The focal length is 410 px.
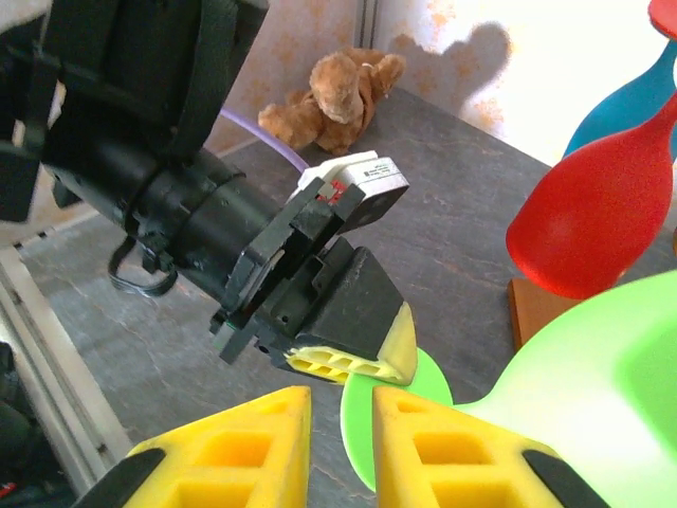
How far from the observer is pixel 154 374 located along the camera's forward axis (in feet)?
1.364

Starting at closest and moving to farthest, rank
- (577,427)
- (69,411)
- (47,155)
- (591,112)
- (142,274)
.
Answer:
(577,427), (47,155), (591,112), (69,411), (142,274)

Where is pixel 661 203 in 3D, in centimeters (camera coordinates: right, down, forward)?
(18.8, -2.8, 24.1)

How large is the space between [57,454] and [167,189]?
32.6 centimetres

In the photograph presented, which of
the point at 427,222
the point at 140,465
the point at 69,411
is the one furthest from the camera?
the point at 427,222

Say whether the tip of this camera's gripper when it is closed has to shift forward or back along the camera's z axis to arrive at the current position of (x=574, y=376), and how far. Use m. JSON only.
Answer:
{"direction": "forward", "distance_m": 0.019}

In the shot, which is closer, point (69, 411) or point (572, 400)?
point (572, 400)

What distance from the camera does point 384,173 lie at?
9.48 inches

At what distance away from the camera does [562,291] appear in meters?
0.288

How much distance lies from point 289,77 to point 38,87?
664mm

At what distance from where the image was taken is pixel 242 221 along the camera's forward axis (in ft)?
0.613

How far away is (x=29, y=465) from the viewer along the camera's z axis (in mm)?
350

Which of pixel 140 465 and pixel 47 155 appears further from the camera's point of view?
pixel 47 155

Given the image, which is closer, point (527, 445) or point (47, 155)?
point (527, 445)

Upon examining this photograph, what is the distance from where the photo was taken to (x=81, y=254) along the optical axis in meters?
0.509

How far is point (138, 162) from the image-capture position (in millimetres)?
181

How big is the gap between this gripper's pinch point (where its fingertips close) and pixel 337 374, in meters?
0.118

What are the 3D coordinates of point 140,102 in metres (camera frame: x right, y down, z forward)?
(-0.079, -0.058, 0.160)

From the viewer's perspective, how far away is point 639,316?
10.4cm

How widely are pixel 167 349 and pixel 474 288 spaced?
36.1 centimetres

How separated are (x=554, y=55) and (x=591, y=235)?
47.9 centimetres

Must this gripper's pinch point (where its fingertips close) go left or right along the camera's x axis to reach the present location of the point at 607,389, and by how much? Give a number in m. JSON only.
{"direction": "right", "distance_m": 0.067}

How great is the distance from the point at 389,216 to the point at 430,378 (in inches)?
15.14

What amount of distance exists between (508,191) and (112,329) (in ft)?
1.880

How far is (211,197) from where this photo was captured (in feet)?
0.613

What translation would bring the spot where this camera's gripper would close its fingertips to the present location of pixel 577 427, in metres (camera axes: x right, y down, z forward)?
(0.062, 0.012, 0.015)

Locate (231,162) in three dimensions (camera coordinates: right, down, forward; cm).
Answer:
(-17.5, -13.8, 64.8)
